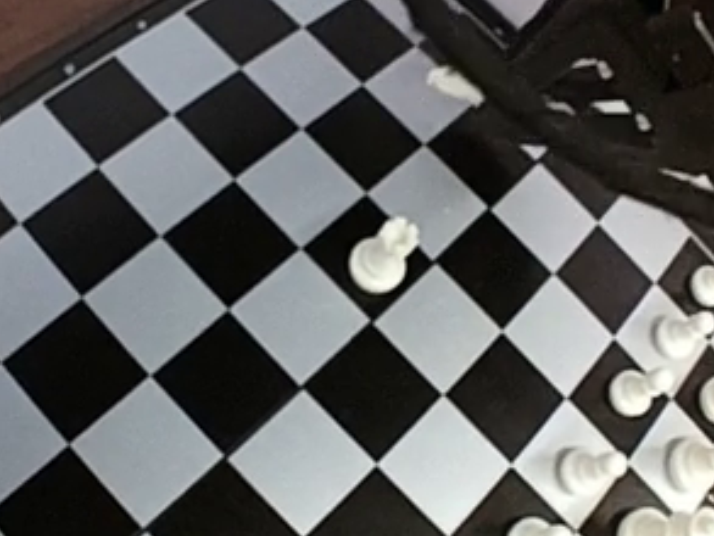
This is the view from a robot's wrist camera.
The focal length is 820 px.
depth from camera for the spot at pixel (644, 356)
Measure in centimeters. Maybe 28.2 cm.
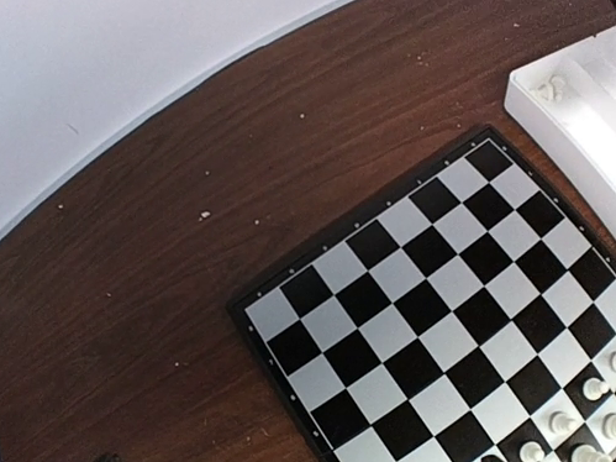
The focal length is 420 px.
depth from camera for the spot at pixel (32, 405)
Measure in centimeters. Maybe 34.7 cm.
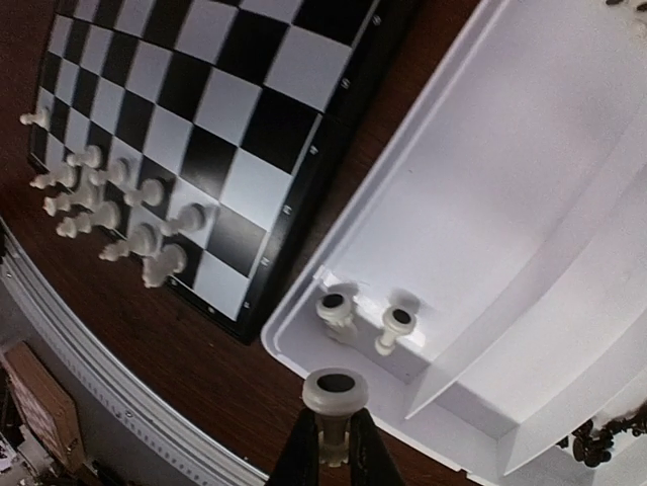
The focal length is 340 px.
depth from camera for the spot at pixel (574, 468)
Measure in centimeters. Maybe 16.8 cm.
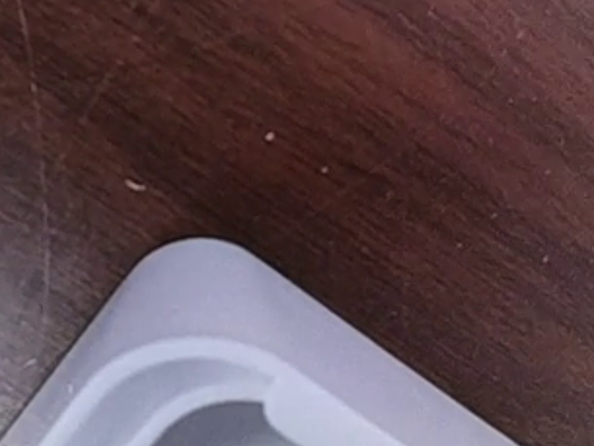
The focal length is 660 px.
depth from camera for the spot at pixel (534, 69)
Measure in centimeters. Maybe 9.6 cm.
